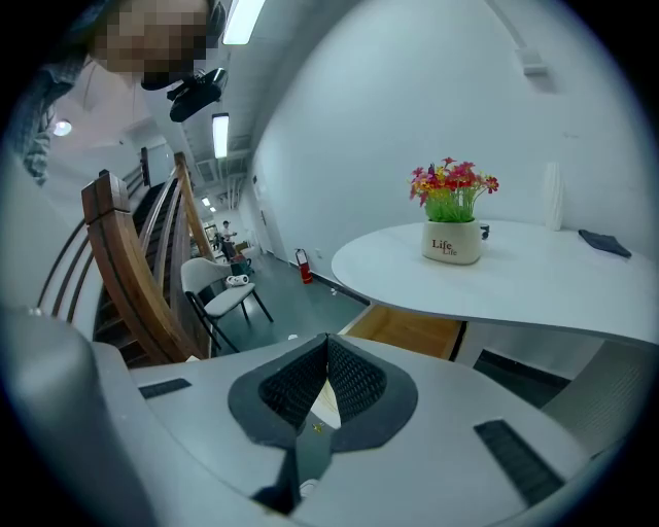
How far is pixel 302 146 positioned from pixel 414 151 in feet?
3.55

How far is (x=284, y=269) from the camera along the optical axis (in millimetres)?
2827

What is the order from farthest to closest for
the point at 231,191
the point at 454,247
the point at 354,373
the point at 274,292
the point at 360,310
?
the point at 231,191, the point at 274,292, the point at 360,310, the point at 454,247, the point at 354,373

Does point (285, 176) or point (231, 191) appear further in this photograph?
point (231, 191)

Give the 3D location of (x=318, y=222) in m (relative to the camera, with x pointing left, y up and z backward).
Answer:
(0.109, 0.369, -1.507)

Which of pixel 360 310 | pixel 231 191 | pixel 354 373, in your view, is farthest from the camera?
pixel 231 191

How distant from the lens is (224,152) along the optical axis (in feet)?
6.93

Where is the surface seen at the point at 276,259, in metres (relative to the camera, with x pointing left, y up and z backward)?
(1.252, 0.010, -3.559)

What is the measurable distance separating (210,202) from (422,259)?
218.70 inches

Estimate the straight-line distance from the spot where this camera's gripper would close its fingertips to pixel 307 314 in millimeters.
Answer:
1428

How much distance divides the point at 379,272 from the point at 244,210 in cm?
515.9

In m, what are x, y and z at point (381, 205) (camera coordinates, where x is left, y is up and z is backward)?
(-0.301, 0.320, -0.856)

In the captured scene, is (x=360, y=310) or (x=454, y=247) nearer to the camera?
(x=454, y=247)

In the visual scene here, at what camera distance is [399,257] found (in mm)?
342

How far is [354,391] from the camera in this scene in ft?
0.24

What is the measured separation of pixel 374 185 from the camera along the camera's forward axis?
84.0 centimetres

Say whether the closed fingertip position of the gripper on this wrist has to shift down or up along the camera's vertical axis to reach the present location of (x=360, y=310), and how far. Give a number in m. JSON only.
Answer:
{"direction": "down", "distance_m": 0.384}

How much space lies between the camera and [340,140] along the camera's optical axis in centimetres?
89.2

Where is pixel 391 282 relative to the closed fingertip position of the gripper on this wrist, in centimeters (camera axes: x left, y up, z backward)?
(-11.5, 1.4, -15.3)

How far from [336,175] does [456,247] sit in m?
1.03

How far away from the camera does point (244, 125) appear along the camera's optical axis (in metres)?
1.99

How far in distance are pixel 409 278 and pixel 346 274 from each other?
0.417ft

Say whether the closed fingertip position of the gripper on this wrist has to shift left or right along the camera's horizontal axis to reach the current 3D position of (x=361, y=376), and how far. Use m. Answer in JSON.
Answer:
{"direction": "right", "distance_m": 0.024}

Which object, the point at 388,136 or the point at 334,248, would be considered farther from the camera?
the point at 334,248

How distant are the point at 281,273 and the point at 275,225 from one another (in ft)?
3.00

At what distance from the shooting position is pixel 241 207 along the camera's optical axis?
441.4cm

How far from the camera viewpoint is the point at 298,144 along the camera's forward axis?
1290 millimetres
